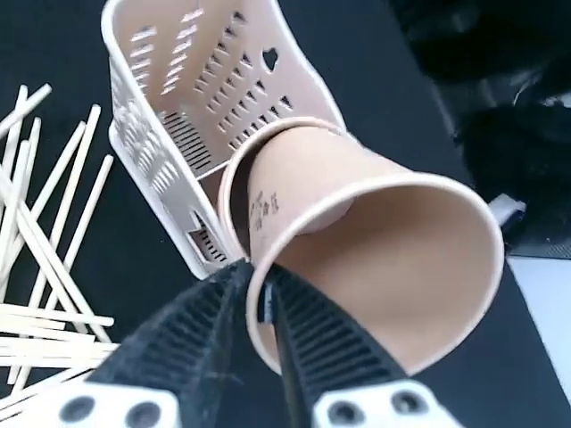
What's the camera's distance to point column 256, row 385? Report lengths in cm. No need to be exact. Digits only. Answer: 32
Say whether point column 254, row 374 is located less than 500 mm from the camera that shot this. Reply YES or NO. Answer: YES.
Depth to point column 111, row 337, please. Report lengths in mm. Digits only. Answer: 285
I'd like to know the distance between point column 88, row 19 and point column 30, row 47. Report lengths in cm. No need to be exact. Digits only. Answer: 4
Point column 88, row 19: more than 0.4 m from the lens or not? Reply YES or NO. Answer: NO.
